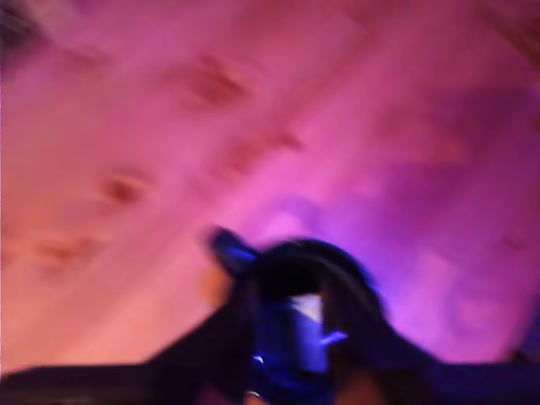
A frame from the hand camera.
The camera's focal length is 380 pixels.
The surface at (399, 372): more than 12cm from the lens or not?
No.
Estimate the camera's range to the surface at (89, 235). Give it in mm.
About 297mm.
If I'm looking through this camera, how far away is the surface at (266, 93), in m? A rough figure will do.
About 0.35m.
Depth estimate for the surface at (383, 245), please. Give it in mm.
About 294mm.
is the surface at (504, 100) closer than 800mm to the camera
Yes.
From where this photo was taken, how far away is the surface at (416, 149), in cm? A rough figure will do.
About 33cm.
